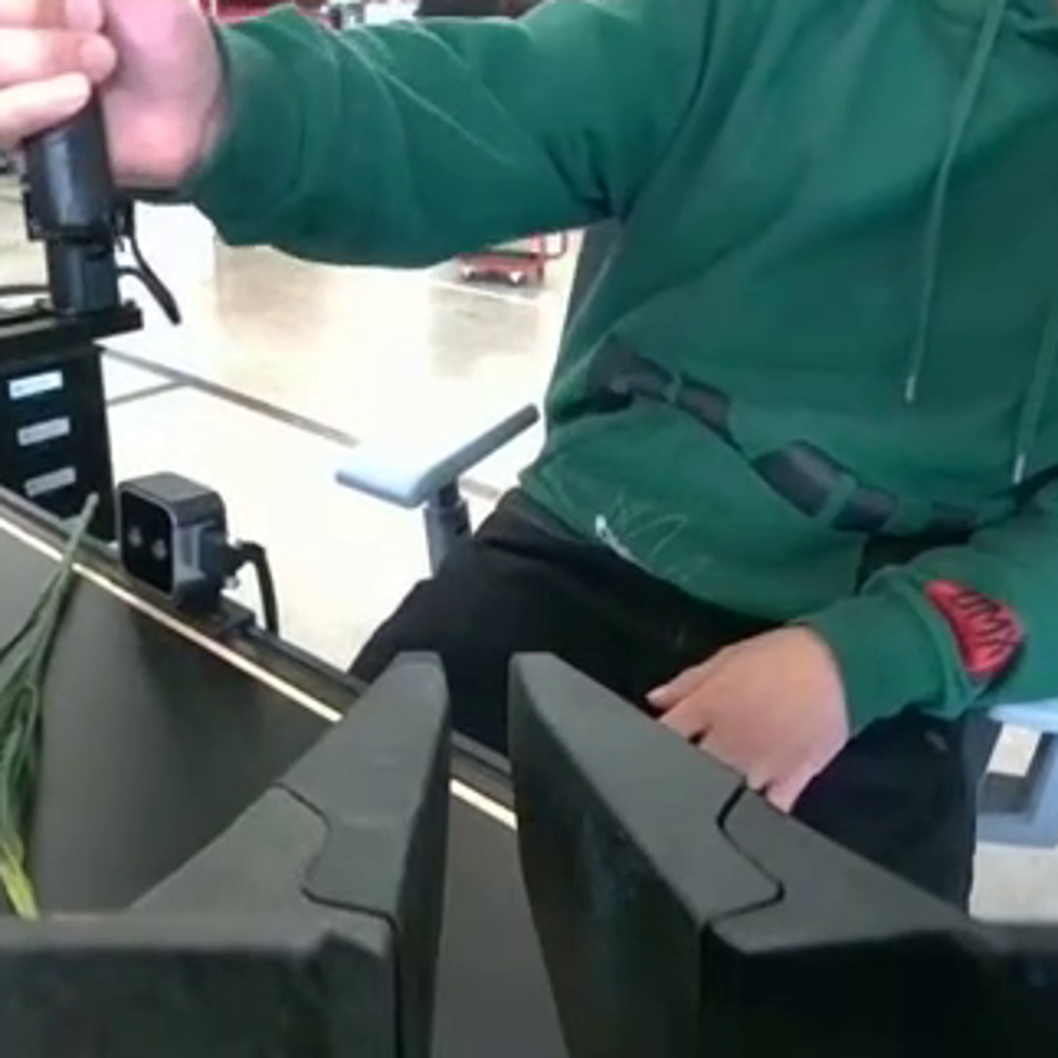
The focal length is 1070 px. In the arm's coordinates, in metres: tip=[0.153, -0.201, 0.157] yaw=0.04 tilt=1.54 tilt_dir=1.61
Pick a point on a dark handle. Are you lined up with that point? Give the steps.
Dark handle: at (73, 188)
Spot straight below the gripper: below the picture
Offset right in the picture ~ -0.110 m
Offset up in the picture ~ 0.257 m
Picture right, in the arm's axes = (cos(yaw), sin(yaw)) = (cos(0.04), sin(0.04)) = (0.999, 0.040)
Picture up, in the arm's axes = (-sin(yaw), cos(yaw)) = (-0.040, 0.999)
Move = offset right * picture right + offset up * picture up = -0.110 * (0.999, 0.040) + 0.257 * (-0.040, 0.999) = (-0.120, 0.252) m
New position = tip + move = (0.153, -0.201) + (-0.120, 0.252) = (0.033, 0.051) m
Length of the move = sqrt((-0.120)**2 + 0.252**2) = 0.279 m
Lined up (within 0.02 m)? 0.279 >= 0.02, so no
